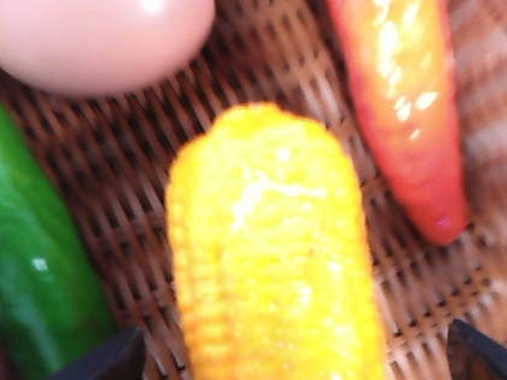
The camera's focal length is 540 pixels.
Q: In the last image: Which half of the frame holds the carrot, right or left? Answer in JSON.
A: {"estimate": "right"}
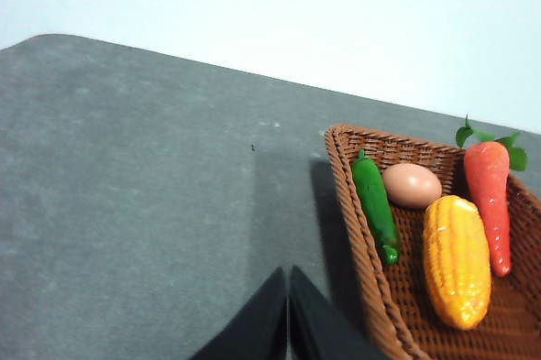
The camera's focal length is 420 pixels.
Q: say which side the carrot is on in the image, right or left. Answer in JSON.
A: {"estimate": "right"}
